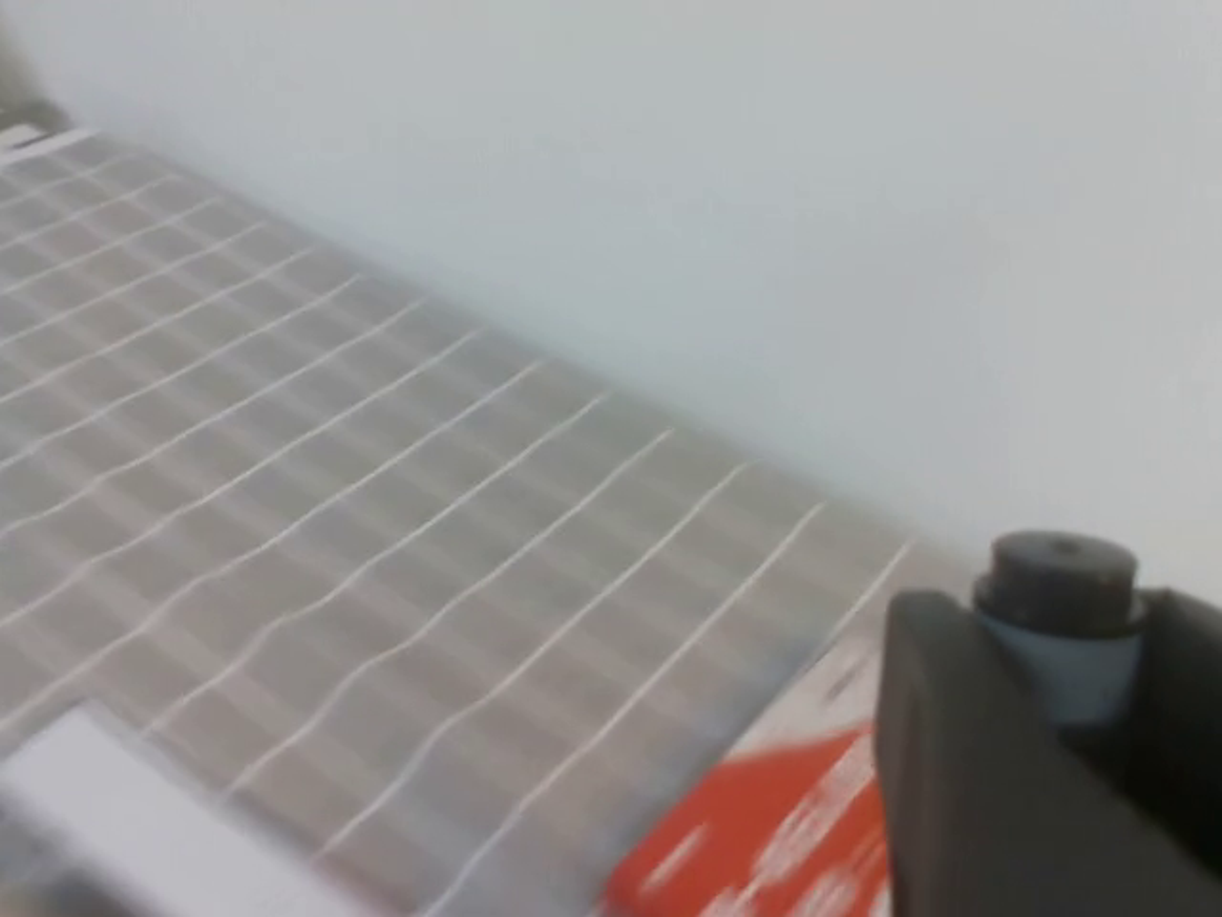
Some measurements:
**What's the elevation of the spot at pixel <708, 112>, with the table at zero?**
About 18.5 cm

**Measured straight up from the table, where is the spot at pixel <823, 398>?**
About 5.4 cm

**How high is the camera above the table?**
About 40.3 cm

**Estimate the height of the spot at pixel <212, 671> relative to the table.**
About 0.0 cm

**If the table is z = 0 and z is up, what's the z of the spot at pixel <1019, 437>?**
About 8.0 cm

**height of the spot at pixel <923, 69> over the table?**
About 23.3 cm

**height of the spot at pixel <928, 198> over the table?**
About 18.0 cm

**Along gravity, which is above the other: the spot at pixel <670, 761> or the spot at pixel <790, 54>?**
The spot at pixel <790, 54>

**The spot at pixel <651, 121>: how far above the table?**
About 17.0 cm

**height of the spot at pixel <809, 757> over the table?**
About 1.5 cm

